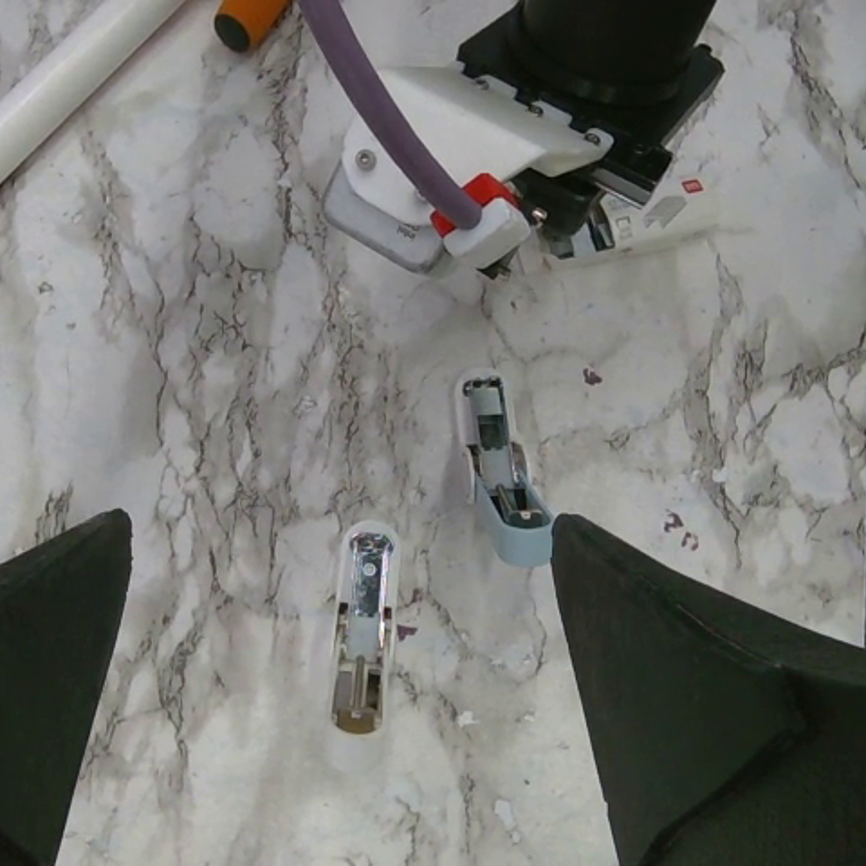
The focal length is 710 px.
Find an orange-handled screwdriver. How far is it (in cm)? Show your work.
Pixel: (248, 35)
Edges: (215, 26), (273, 26)
Size in the image = 273 - 215 = 58 px
Physical size: about 3.1 cm
Depth = focal length * physical size / size in the image = 710 * 3.1 / 58 = 37.9 cm
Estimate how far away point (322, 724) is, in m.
0.311
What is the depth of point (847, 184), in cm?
37.6
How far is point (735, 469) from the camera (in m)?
0.340
